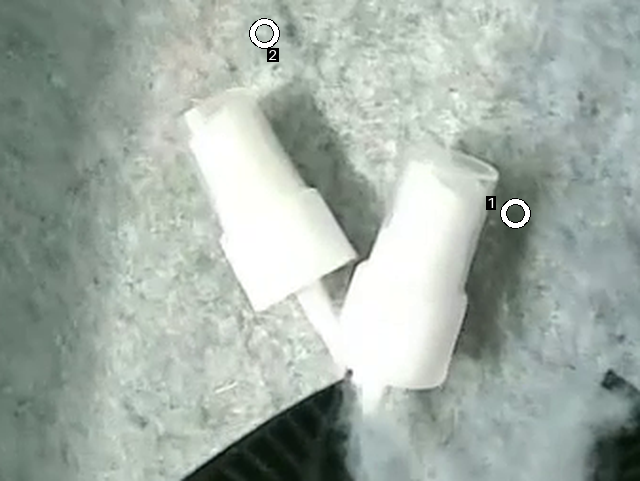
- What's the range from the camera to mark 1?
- about 16.4 centimeters
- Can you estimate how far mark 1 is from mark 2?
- about 6.7 centimeters
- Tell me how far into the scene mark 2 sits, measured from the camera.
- about 18.7 centimeters
